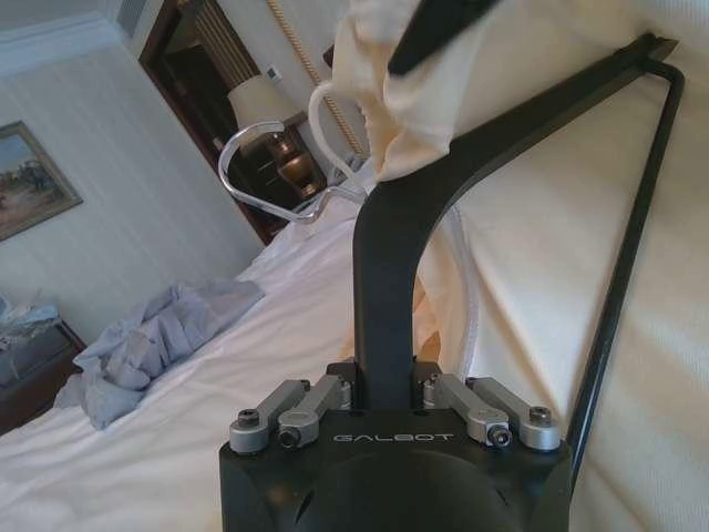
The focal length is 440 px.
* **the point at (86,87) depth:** 307.7 cm
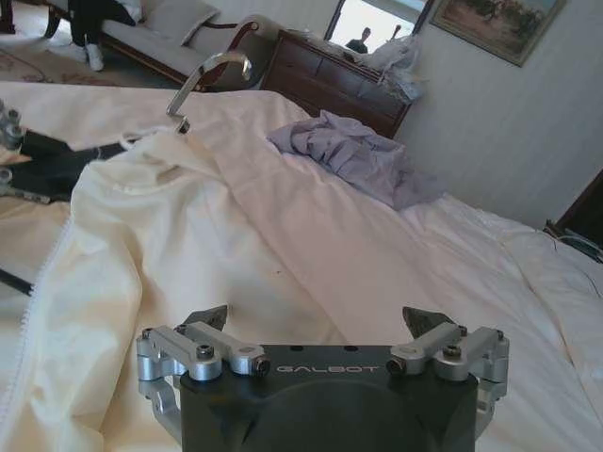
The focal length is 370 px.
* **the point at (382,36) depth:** 300.7 cm
